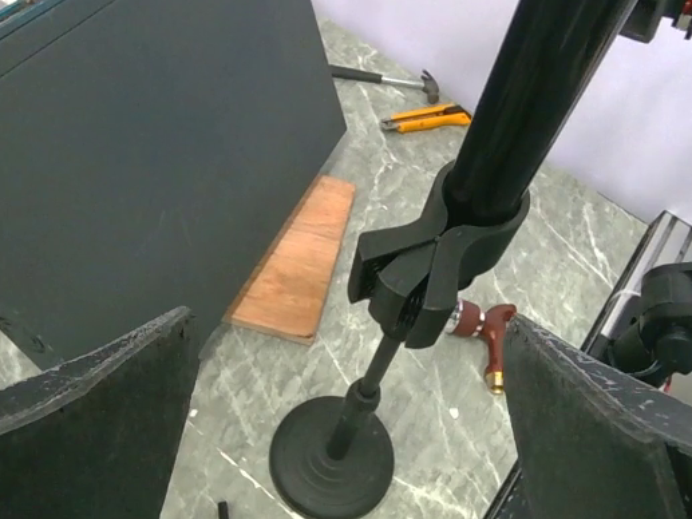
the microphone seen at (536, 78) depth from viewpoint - 8 inches
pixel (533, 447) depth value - 5 inches
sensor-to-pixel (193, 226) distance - 19 inches
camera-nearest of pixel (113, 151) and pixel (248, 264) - Pixel (113, 151)
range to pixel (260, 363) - 22 inches
